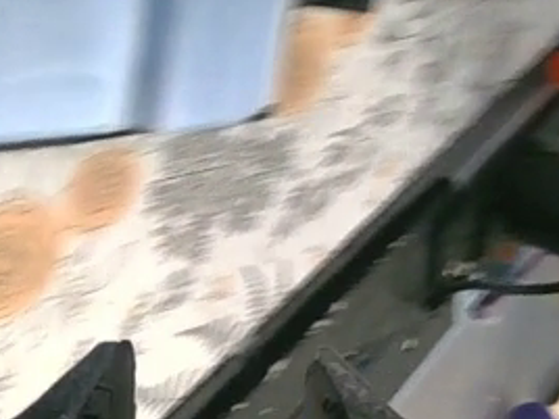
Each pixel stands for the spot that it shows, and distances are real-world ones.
A straight line from the point at (341, 103) to the point at (357, 313) would be 130mm long.
The point at (382, 124) has a depth from the camera of 434mm.
Between the point at (149, 326) and the point at (341, 103), the object deeper in the scene is the point at (341, 103).
